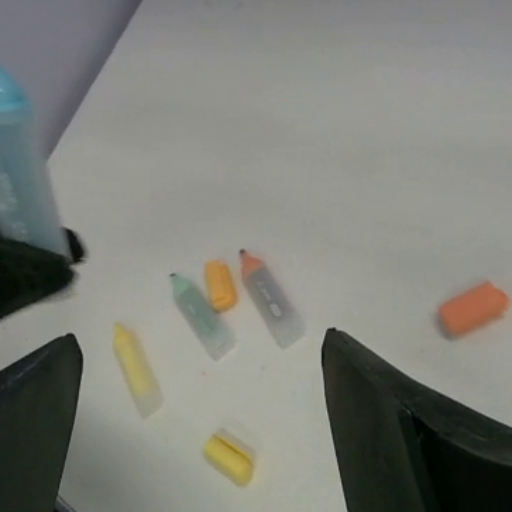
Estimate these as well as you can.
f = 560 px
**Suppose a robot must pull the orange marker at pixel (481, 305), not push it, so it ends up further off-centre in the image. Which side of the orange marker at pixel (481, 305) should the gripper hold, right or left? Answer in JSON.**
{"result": "right"}

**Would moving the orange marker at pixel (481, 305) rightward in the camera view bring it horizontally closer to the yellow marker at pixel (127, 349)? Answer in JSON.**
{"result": "no"}

